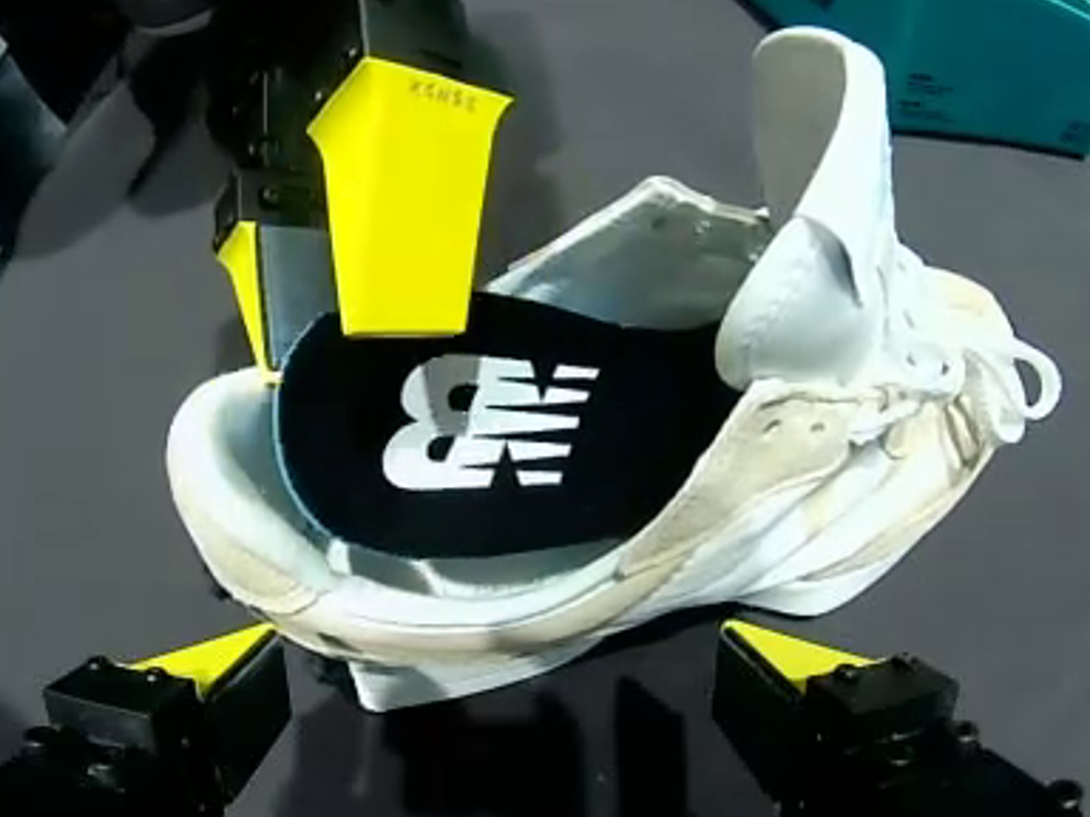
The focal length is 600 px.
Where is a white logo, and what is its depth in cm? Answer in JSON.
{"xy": [503, 384], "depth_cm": 13.3}
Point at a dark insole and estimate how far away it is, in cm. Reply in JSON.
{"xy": [549, 426], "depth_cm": 13.7}
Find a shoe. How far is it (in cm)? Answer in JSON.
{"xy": [824, 370], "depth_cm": 9.8}
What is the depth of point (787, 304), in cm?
8.4
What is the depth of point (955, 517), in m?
0.20
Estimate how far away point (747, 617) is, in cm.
18.7
